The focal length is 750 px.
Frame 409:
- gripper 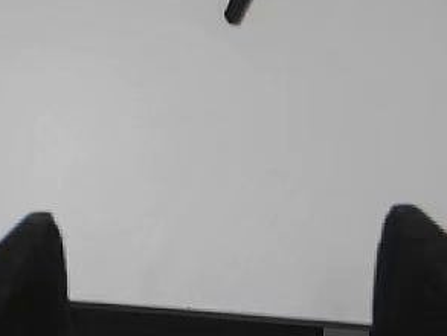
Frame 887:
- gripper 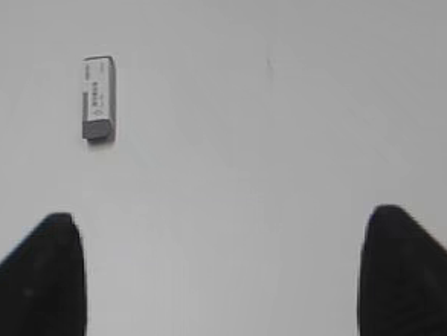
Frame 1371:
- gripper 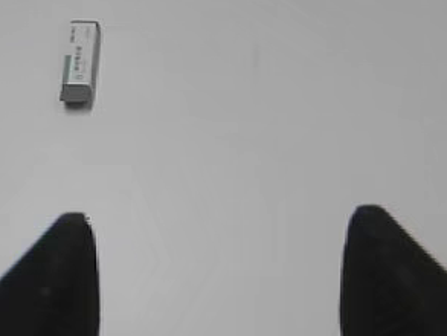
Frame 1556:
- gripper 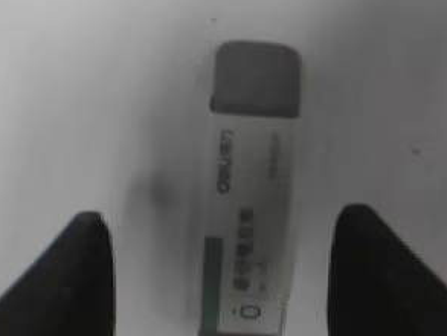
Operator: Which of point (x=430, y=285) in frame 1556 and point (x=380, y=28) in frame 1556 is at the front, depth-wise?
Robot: point (x=430, y=285) in frame 1556
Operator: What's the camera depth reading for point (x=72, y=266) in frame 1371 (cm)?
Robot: 10.1
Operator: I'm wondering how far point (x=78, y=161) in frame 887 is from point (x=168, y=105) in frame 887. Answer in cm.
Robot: 5.9
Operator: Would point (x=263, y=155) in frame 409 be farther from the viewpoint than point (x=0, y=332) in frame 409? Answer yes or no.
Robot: Yes.
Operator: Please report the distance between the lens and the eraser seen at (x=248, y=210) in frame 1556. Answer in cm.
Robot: 13.3
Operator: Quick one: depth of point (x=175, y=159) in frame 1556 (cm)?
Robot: 13.9
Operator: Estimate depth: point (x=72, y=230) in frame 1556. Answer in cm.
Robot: 11.1
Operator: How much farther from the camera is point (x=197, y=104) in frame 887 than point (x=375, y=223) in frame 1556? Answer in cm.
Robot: 31.0
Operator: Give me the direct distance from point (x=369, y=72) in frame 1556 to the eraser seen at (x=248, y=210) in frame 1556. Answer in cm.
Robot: 3.2
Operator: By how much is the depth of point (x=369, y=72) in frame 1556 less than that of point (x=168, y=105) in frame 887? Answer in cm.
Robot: 29.3
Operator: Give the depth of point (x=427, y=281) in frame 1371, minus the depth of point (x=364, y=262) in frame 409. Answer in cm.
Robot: -23.0
